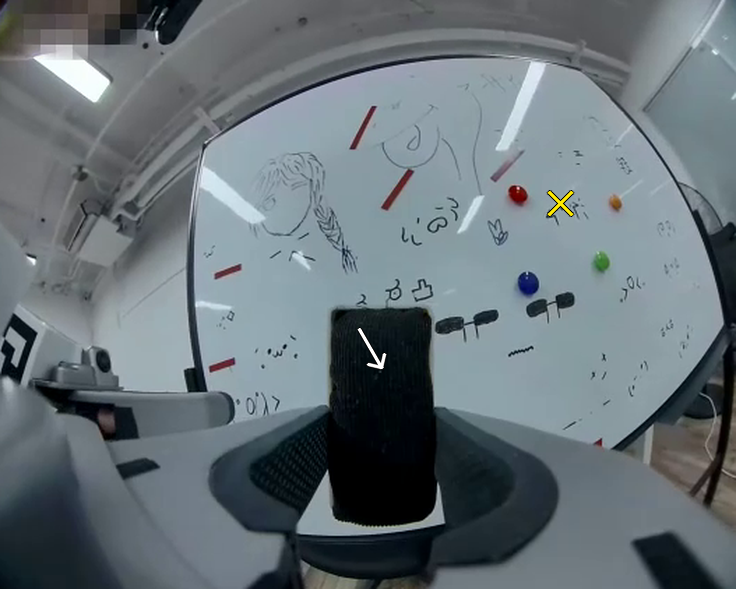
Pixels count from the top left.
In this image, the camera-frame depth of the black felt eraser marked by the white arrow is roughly 9 centimetres.
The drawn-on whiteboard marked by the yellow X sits 24 centimetres from the camera.
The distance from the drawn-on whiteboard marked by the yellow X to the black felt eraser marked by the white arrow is 37 centimetres.
